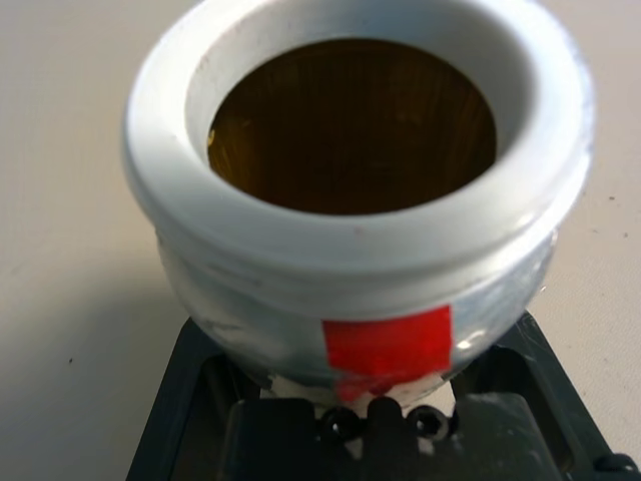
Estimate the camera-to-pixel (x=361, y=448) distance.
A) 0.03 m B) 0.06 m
B
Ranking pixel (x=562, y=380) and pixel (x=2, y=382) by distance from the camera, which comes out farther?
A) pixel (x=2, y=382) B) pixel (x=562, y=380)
A
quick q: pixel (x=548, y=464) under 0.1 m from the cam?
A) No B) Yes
B
